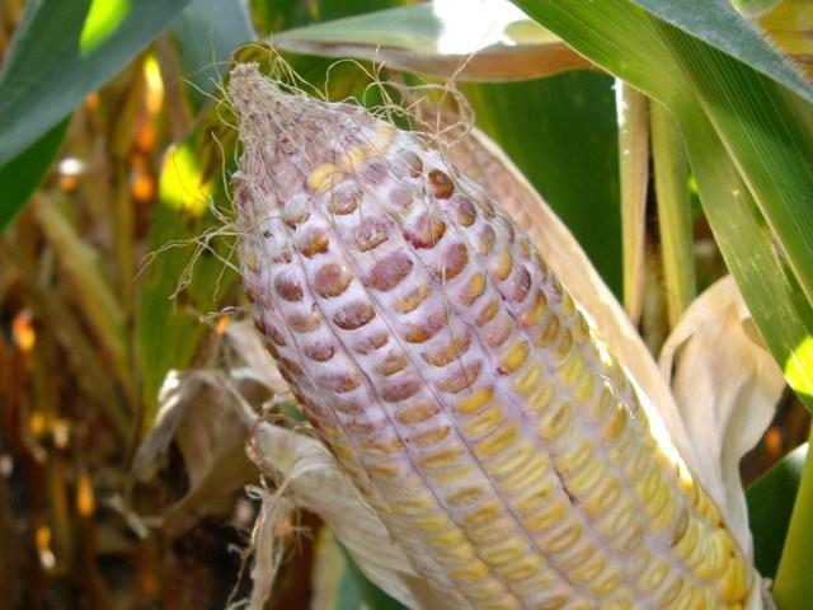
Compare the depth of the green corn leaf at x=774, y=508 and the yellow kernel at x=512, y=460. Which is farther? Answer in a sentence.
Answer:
Between the green corn leaf at x=774, y=508 and the yellow kernel at x=512, y=460, the more distant from the lens is the green corn leaf.
